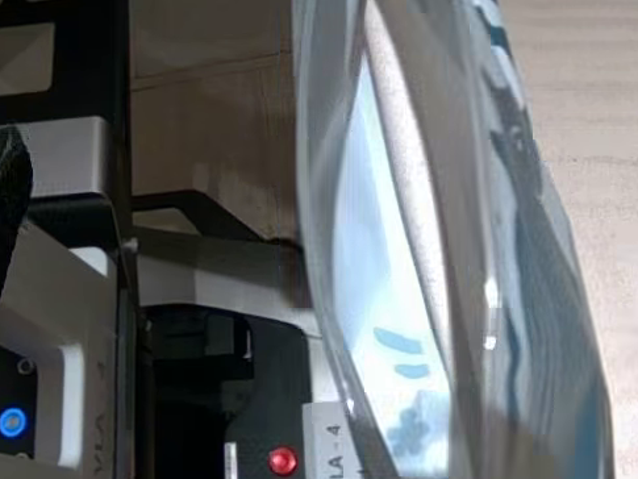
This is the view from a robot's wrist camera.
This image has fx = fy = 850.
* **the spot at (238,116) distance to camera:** 46.9 inches.
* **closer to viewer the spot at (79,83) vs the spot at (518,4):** The spot at (518,4).
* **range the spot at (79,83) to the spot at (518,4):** 11.6 inches.
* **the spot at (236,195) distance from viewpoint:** 45.4 inches.
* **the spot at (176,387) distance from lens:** 34.8 inches.
